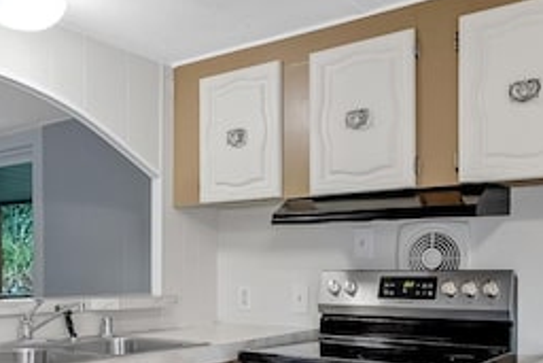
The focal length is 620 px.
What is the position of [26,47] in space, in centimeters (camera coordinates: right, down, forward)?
(-87, -46, 227)

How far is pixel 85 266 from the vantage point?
10.7 ft

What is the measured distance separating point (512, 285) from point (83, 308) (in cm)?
159

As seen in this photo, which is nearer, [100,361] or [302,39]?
[100,361]

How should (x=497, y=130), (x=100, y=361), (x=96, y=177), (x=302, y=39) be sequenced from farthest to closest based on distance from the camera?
(x=96, y=177), (x=302, y=39), (x=497, y=130), (x=100, y=361)

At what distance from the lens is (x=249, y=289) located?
2.90 meters

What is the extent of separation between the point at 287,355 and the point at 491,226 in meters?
0.91

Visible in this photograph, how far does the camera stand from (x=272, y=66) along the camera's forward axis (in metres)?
2.57

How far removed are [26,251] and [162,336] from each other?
4.16 feet

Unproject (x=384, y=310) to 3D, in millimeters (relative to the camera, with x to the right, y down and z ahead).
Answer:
(444, 516, 2408)

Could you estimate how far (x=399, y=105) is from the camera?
224 cm

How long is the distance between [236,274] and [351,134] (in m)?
0.99

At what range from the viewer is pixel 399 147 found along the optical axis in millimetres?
2218

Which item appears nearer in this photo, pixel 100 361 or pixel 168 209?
pixel 100 361

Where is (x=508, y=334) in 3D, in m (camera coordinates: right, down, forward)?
(0.83, 0.54, 2.16)

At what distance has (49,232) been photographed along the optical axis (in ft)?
10.9

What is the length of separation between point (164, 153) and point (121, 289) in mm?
737

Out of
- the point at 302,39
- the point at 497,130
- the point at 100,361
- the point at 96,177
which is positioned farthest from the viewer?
the point at 96,177

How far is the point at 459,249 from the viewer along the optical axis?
236 centimetres

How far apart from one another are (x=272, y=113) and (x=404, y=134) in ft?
1.88

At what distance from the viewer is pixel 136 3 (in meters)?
2.24

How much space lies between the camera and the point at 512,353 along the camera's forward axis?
2101mm

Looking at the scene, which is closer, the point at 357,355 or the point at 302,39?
the point at 357,355
